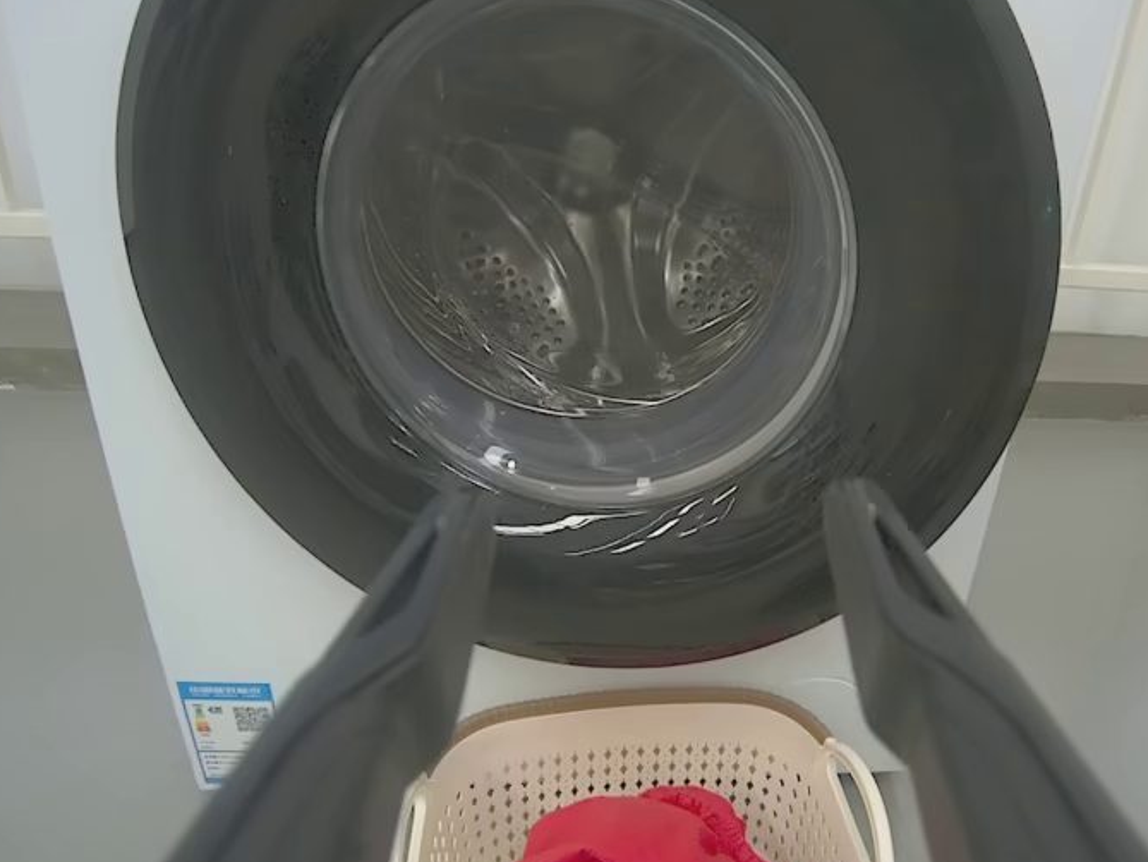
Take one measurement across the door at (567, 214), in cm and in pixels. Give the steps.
Physical size ~ 49.0 cm
Edge pixels: (120, 214), (1057, 214)
Size in pixels = 1057 - 120 = 937 px
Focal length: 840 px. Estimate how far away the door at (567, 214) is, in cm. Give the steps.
Distance = focal length * physical size / size in pixels = 840 * 49.0 / 937 = 43.9 cm
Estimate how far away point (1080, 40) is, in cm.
48.2
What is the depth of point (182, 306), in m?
0.46
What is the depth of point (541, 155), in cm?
51.3
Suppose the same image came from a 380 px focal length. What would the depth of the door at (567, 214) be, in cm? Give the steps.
Distance = focal length * physical size / size in pixels = 380 * 49.0 / 937 = 19.9 cm
